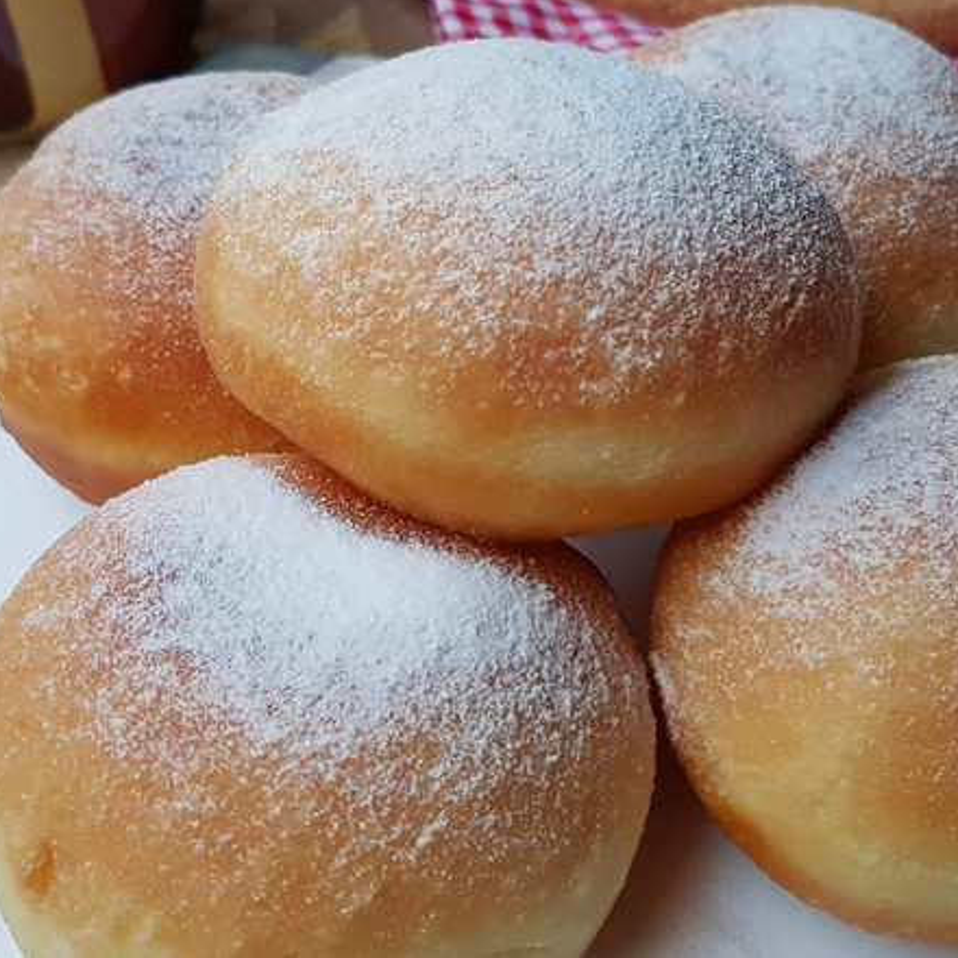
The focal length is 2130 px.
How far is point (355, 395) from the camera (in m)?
0.265
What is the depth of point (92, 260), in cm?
30.6
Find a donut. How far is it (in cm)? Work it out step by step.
Pixel: (530, 288)
Endpoints: (203, 242), (856, 340)
Apparent size = sqrt((856 - 203)^2 + (340 - 242)^2) = 660 px
Actual size ≈ 8.3 cm
Depth = focal length * actual size / apparent size = 2130 * 8.3 / 660 = 26.8 cm
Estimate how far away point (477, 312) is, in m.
0.260
